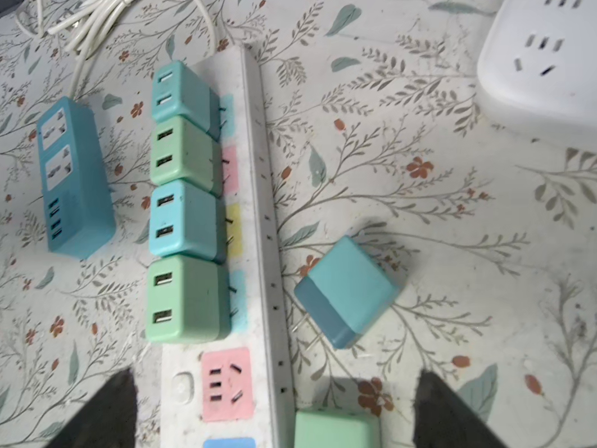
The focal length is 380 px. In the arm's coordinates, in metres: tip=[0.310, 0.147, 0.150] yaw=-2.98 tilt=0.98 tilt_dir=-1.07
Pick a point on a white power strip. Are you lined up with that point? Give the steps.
White power strip: at (229, 71)
Where the gripper would land if it went straight down: (385, 375)
Error right in the image ~ -0.087 m
Error up in the image ~ 0.202 m
Image right, in the arm's axes = (cos(yaw), sin(yaw)) = (cos(-2.98), sin(-2.98)) = (-0.987, -0.161)
Image up, in the arm's axes = (-sin(yaw), cos(yaw)) = (0.161, -0.987)
Move = error right * image right + error up * image up = -0.087 * (-0.987, -0.161) + 0.202 * (0.161, -0.987) = (0.118, -0.185) m
Goal = tip + move = (0.310, 0.147) + (0.118, -0.185) = (0.428, -0.038) m
Length of the move = sqrt(0.118**2 + (-0.185)**2) = 0.219 m
Lined up (within 0.02 m)? 0.219 >= 0.02, so no
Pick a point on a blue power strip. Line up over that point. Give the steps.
Blue power strip: at (79, 214)
Where the gripper would land if it went straight down: (385, 375)
Error right in the image ~ -0.235 m
Error up in the image ~ 0.116 m
Image right, in the arm's axes = (cos(yaw), sin(yaw)) = (cos(-2.98), sin(-2.98)) = (-0.987, -0.161)
Image up, in the arm's axes = (-sin(yaw), cos(yaw)) = (0.161, -0.987)
Move = error right * image right + error up * image up = -0.235 * (-0.987, -0.161) + 0.116 * (0.161, -0.987) = (0.251, -0.077) m
Goal = tip + move = (0.310, 0.147) + (0.251, -0.077) = (0.561, 0.070) m
Length of the move = sqrt(0.251**2 + (-0.077)**2) = 0.263 m
Lined up already (within 0.02 m)? 0.263 >= 0.02, so no
